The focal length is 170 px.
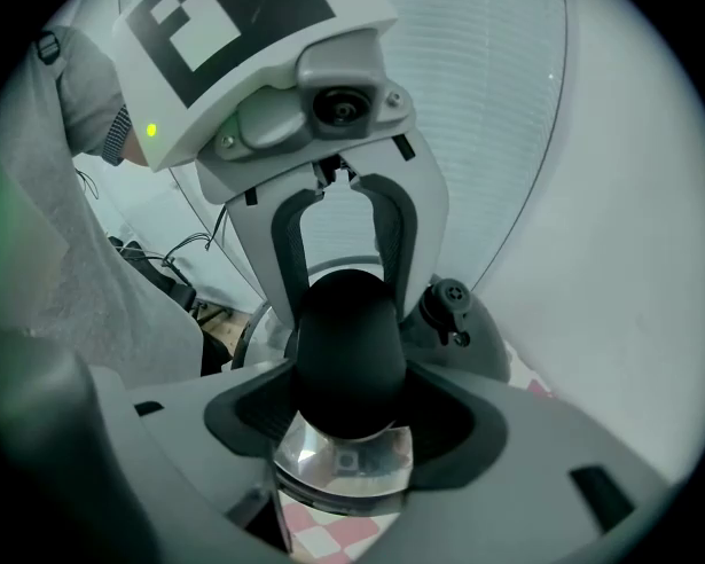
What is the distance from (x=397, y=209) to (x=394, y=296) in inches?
2.29

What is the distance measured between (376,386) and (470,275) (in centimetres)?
57.8

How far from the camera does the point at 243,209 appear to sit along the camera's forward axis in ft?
0.227

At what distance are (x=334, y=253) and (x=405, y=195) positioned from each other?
480 millimetres

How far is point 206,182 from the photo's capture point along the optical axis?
60 millimetres

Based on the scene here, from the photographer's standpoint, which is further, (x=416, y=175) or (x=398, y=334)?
(x=398, y=334)

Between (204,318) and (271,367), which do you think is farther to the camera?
(204,318)

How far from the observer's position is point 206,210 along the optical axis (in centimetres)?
54.4

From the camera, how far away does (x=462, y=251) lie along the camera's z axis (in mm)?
452

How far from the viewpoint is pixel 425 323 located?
10.6 centimetres

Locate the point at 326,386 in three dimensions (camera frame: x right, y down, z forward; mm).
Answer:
(-15, 60, 90)

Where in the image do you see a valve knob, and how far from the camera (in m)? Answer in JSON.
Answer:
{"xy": [453, 305], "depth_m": 0.113}

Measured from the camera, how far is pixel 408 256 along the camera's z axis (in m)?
0.086

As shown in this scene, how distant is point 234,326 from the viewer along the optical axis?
1.224 metres

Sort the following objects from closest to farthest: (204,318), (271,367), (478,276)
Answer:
(271,367) → (478,276) → (204,318)

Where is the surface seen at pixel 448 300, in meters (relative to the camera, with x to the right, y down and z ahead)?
(0.065, 0.013, 0.109)

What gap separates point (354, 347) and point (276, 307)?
5.2cm

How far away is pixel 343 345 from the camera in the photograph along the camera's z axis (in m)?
0.102
